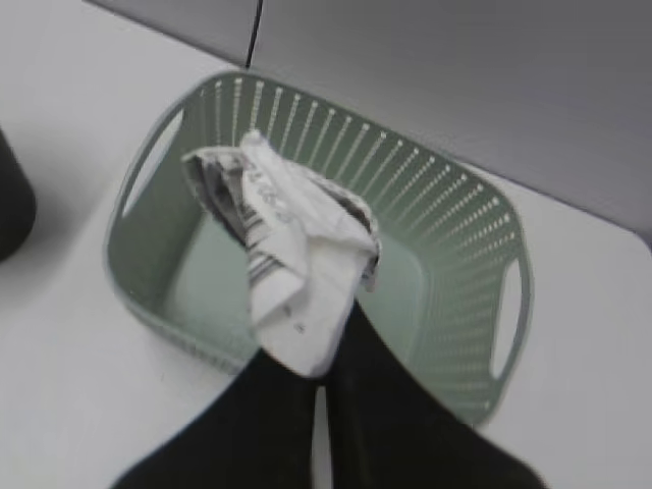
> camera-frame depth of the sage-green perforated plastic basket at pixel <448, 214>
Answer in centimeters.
About 32.4 cm from the camera.
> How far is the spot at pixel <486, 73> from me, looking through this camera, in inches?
I'd estimate 13.5 in.
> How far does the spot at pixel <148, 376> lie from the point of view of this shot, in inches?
I'd estimate 10.8 in.
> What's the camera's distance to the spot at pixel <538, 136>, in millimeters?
Looks like 374 mm.
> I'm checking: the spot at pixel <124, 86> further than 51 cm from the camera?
no
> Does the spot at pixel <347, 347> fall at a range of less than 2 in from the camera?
no
